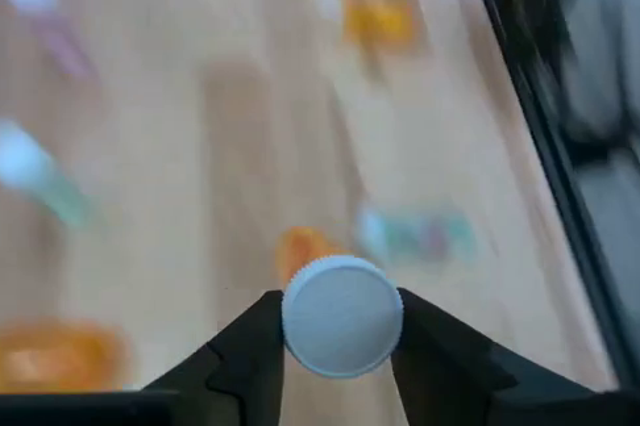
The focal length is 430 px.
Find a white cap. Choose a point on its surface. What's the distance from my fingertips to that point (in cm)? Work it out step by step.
Where the fingertips would meet: at (335, 309), depth ≈ 11.0 cm
White cap: at (341, 301), depth ≈ 9.1 cm
Forward = object depth − fingertip depth = 9.1 − 11.0 = -1.9 cm
Right of the fingertips ≈ 0.0 cm
Down from the fingertips ≈ -0.5 cm
Distance = √(forward² + right² + down²) = √((-1.9)² + 0.0² + (-0.5)²) = 2.0 cm
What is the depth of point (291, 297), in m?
0.09
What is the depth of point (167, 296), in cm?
26.8
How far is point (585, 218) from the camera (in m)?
0.30
